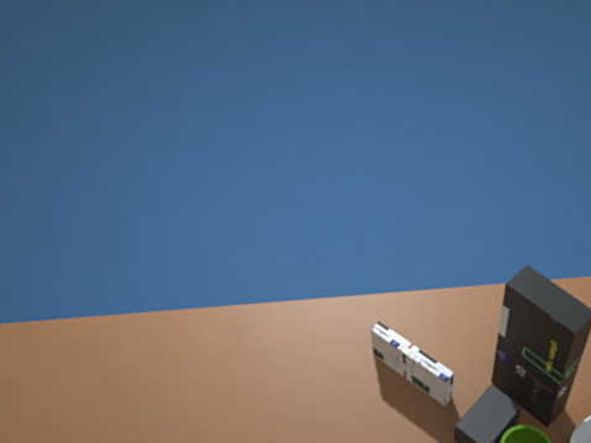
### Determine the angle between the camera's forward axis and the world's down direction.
42°

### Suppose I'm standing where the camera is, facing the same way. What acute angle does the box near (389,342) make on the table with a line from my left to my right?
44°

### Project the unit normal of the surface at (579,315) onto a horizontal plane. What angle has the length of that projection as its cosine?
90°

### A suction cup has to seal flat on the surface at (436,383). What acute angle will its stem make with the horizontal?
1°

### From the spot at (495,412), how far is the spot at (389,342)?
15.3 cm

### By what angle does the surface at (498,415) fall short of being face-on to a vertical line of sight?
0°

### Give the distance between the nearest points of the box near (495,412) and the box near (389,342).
3.6 cm

